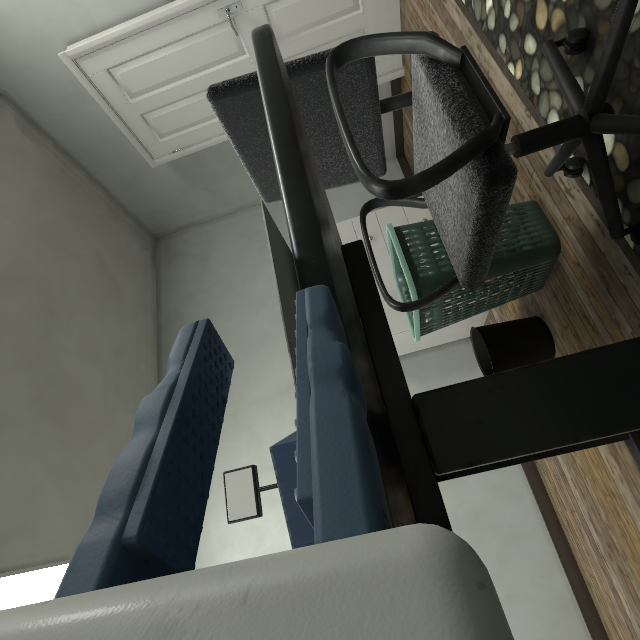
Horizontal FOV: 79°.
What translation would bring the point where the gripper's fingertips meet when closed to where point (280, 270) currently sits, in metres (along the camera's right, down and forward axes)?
(-0.012, -0.021, 0.039)

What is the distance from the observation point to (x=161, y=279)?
372.9 cm

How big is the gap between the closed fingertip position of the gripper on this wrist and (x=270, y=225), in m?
0.066

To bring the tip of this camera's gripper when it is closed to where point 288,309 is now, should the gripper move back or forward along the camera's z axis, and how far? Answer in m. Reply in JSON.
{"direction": "forward", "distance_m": 0.032}

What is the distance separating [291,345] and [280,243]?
65 mm

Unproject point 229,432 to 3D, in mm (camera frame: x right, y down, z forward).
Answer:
(-693, 861, 2965)

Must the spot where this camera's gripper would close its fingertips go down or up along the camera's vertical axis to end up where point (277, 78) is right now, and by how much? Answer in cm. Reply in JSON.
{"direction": "up", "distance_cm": 18.3}

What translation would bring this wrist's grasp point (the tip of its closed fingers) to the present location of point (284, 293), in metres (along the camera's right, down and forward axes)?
(-0.010, -0.010, 0.033)

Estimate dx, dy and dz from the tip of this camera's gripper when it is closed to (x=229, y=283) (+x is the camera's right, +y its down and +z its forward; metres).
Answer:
(-0.816, -0.330, 3.383)

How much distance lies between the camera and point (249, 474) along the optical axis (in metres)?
1.352

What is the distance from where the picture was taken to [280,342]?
3.164 meters

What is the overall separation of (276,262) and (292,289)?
2.3 cm

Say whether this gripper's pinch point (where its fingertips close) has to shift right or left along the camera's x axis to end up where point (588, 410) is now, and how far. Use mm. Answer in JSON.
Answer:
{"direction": "right", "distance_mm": 254}

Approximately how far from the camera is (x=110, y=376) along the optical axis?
9.033 feet

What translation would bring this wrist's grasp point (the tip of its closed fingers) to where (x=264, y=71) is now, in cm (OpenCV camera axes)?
(-3.8, -19.4, 16.7)

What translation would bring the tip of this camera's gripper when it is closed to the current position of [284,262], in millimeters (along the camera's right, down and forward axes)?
(-12, -27, 55)

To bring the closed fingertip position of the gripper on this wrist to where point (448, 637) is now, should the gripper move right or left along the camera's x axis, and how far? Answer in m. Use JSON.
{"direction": "right", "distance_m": 0.019}

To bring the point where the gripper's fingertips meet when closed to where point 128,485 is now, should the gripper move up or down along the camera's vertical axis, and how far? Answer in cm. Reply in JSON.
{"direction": "down", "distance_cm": 3.7}

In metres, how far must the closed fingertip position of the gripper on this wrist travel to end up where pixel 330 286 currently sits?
0.070
